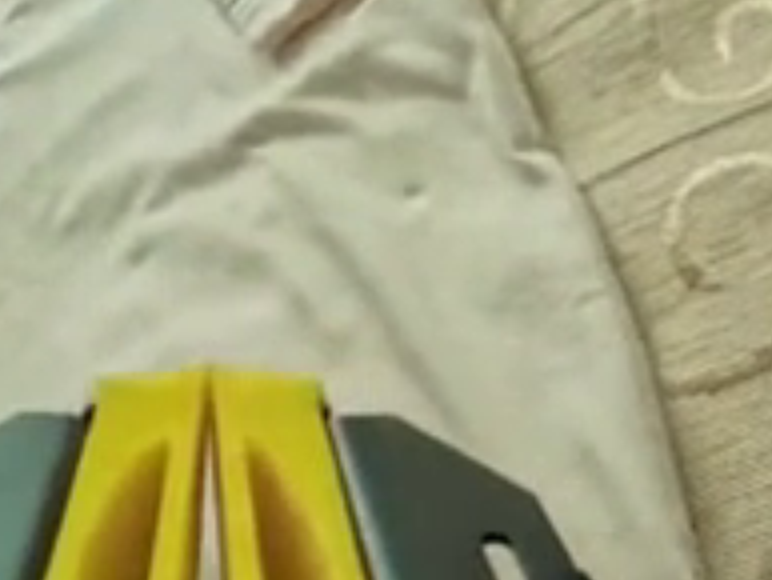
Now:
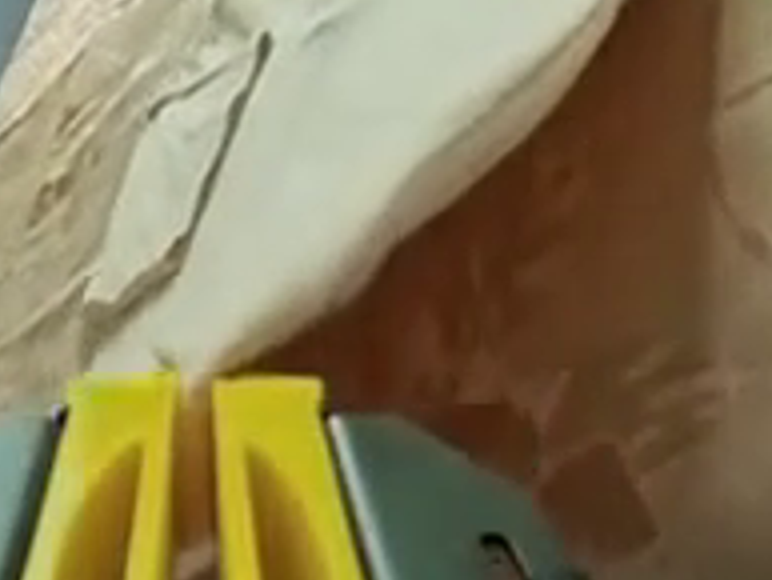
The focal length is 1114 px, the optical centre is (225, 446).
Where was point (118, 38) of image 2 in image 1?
out of view
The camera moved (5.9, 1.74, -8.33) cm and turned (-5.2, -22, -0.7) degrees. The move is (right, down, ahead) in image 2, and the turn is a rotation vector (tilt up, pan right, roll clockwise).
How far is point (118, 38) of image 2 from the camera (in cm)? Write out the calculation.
Match in image 1: out of view, so can't triangulate
Estimated depth ≈ 137.6 cm
